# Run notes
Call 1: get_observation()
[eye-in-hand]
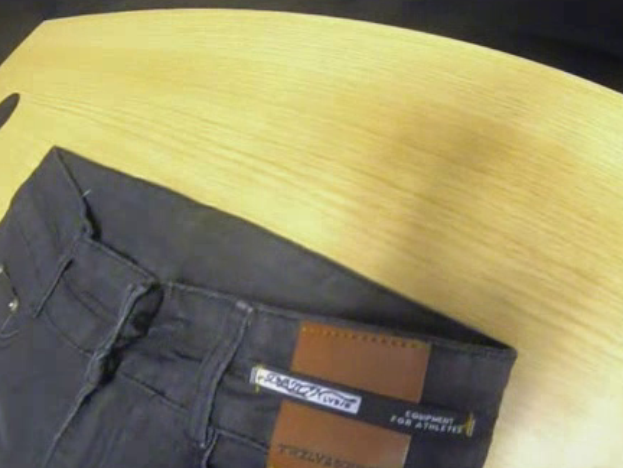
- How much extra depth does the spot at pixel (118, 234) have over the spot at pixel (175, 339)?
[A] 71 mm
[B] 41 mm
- B
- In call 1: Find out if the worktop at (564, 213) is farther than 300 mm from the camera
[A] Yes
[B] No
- B
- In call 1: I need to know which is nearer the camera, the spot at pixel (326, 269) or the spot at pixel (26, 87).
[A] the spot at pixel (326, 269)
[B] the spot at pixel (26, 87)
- A
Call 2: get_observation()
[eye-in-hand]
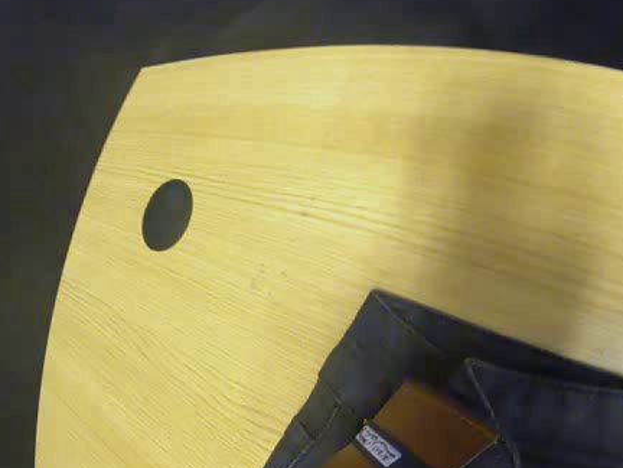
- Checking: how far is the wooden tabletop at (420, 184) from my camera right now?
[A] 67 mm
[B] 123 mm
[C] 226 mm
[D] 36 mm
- C
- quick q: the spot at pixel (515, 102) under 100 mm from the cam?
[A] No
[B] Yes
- A
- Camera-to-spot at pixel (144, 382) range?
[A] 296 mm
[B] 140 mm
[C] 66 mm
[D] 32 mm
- A
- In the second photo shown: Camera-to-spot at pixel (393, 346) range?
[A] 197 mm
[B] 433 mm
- A
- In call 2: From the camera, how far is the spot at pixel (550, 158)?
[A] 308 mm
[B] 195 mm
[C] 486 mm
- B
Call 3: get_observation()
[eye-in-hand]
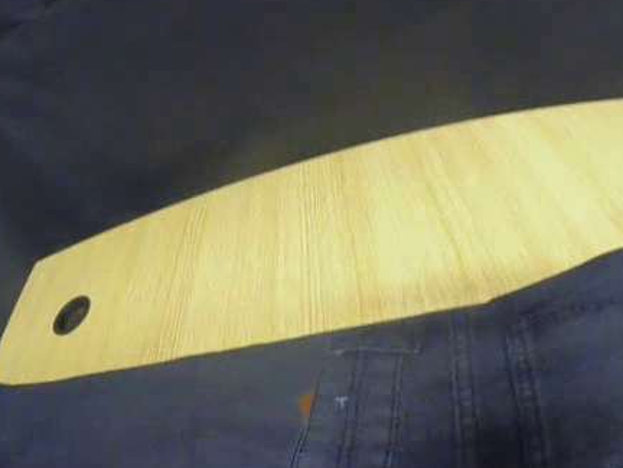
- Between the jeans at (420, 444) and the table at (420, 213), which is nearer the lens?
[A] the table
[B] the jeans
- B
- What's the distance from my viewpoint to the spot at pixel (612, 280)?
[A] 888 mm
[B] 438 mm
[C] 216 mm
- C
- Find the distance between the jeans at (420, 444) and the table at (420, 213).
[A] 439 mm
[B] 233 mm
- B
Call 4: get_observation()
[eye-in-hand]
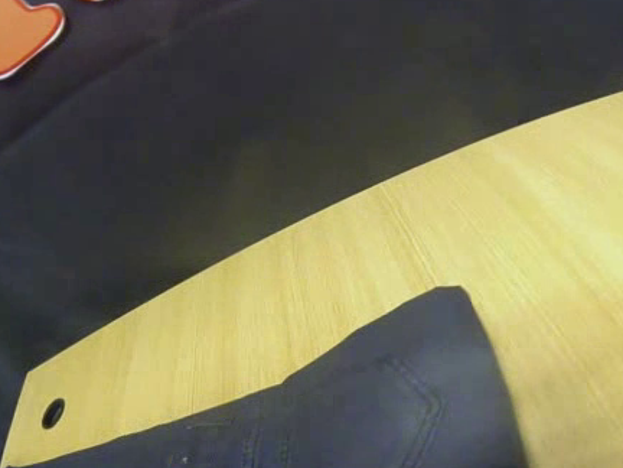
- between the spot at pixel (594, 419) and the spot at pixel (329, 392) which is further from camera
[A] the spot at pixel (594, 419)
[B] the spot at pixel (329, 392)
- B
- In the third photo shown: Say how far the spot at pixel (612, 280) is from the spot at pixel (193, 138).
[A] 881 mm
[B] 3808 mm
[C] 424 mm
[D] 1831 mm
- C
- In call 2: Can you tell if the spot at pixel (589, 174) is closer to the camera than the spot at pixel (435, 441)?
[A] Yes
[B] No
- B
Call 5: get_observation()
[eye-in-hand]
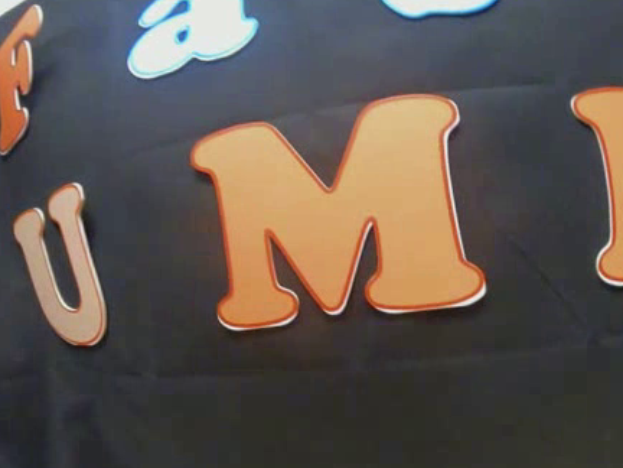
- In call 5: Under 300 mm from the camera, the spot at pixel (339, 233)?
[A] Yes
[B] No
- B
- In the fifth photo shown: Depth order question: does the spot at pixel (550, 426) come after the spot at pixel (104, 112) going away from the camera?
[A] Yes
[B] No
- B
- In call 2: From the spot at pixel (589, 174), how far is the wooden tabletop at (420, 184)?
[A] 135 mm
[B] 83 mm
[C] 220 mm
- B
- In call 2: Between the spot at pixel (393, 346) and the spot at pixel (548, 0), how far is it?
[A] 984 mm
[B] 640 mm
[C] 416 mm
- B
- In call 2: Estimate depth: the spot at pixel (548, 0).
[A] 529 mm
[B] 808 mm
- A
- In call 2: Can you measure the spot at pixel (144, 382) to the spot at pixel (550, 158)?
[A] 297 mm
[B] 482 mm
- A
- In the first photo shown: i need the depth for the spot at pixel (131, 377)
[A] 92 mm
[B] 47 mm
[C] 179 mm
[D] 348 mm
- C
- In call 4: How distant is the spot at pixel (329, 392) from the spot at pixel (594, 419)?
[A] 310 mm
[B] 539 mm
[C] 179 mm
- C
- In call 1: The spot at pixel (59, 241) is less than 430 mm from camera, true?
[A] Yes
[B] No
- A
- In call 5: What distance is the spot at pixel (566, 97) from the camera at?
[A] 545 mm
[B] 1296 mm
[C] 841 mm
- A
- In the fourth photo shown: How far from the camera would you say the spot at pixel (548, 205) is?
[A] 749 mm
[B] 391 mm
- B
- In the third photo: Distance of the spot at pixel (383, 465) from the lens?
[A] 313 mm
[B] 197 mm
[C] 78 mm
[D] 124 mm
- B
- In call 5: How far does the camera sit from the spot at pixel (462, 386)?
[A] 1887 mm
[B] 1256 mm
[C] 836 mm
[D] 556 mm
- D
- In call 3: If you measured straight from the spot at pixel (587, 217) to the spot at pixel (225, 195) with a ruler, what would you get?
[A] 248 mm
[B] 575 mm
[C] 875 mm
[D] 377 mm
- D
